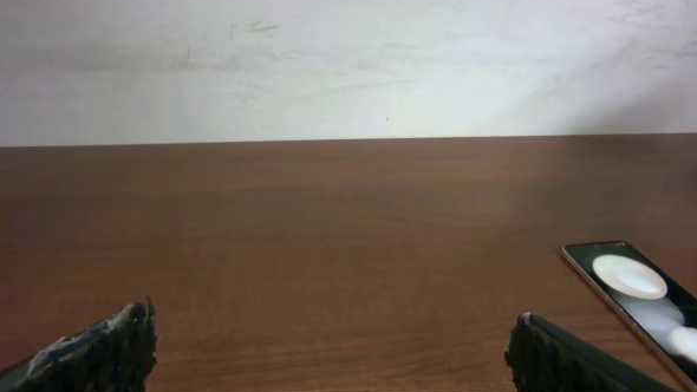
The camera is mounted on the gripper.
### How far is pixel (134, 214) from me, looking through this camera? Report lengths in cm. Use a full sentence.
The camera sees pixel (134, 214) at a depth of 43.3 centimeters.

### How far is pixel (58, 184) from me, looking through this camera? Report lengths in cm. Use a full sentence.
The camera sees pixel (58, 184) at a depth of 48.4 centimeters.

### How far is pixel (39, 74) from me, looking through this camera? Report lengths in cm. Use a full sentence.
The camera sees pixel (39, 74) at a depth of 53.1 centimeters.

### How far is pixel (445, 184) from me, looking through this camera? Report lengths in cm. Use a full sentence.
The camera sees pixel (445, 184) at a depth of 50.4 centimeters.

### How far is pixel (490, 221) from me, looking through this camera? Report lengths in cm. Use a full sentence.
The camera sees pixel (490, 221) at a depth of 43.4 centimeters.

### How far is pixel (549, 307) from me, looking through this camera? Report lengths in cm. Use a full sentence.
The camera sees pixel (549, 307) at a depth of 32.6 centimeters.

